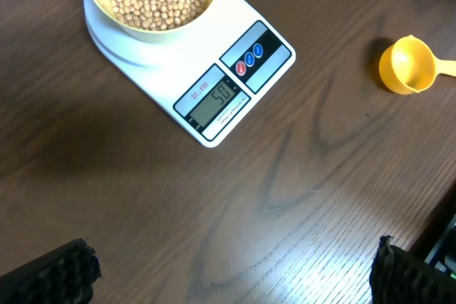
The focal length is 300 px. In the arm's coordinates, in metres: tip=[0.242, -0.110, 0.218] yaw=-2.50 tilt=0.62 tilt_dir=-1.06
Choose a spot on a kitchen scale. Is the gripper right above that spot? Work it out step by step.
Kitchen scale: pixel (208, 73)
Going straight down, the gripper lands at: (215, 222)
Offset right in the picture ≈ -0.012 m
Offset up in the picture ≈ 0.156 m
Picture right, in the arm's axes = (cos(yaw), sin(yaw)) = (cos(-2.50), sin(-2.50)) = (-0.801, -0.598)
Picture up, in the arm's axes = (-sin(yaw), cos(yaw)) = (0.598, -0.801)
Move = offset right × picture right + offset up × picture up = -0.012 × (-0.801, -0.598) + 0.156 × (0.598, -0.801) = (0.103, -0.118) m
Goal = tip + move = (0.242, -0.110) + (0.103, -0.118) = (0.345, -0.228) m
Length of the move = √(0.103² + (-0.118)²) = 0.157 m
Lined up (within 0.02 m)? 0.157 ≥ 0.02, so no
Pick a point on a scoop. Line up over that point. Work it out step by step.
Scoop: pixel (411, 66)
Going straight down, the gripper lands at: (215, 222)
Offset right in the picture ≈ 0.234 m
Offset up in the picture ≈ 0.187 m
Picture right, in the arm's axes = (cos(yaw), sin(yaw)) = (cos(-2.50), sin(-2.50)) = (-0.801, -0.598)
Picture up, in the arm's axes = (-sin(yaw), cos(yaw)) = (0.598, -0.801)
Move = offset right × picture right + offset up × picture up = 0.234 × (-0.801, -0.598) + 0.187 × (0.598, -0.801) = (-0.076, -0.290) m
Goal = tip + move = (0.242, -0.110) + (-0.076, -0.290) = (0.166, -0.400) m
Length of the move = √((-0.076)² + (-0.290)²) = 0.300 m
Lined up to begin with (within 0.02 m)? 0.300 ≥ 0.02, so no
